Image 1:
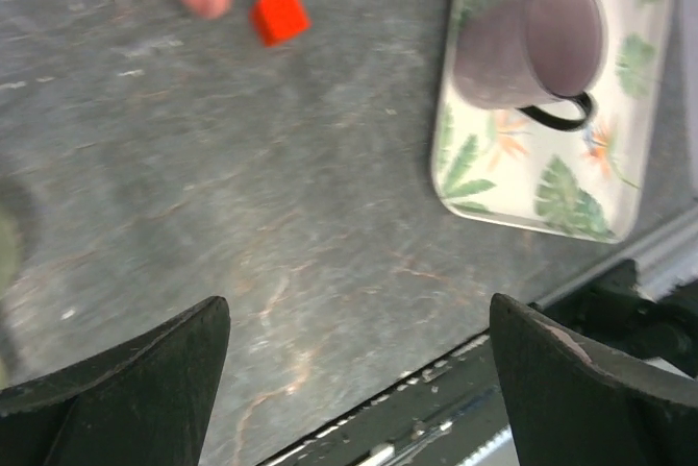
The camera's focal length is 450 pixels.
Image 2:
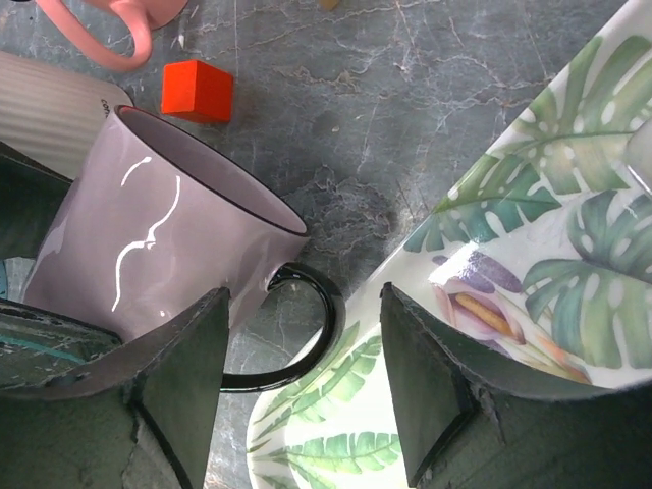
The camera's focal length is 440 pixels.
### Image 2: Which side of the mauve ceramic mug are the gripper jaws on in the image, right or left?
right

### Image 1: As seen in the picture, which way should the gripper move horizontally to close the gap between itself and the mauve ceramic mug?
right

